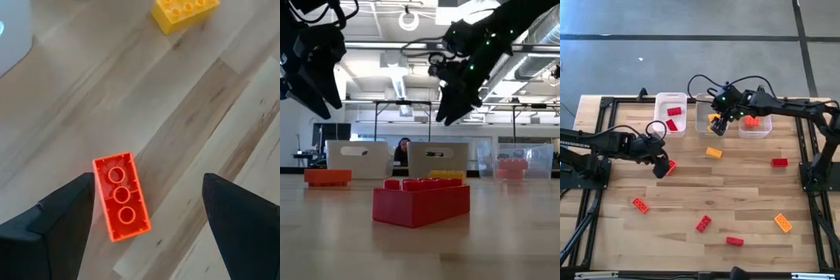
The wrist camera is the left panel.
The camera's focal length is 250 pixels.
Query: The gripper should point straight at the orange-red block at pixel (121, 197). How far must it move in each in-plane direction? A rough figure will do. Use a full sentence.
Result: In its own frame, the gripper should go toward the orange-red block at pixel (121, 197) by 2 centimetres to the left and 5 centimetres down.
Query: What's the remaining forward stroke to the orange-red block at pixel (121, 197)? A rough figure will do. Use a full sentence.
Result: Along the gripper's pointing direction, the orange-red block at pixel (121, 197) lies ahead of the fingertips by 7 centimetres.
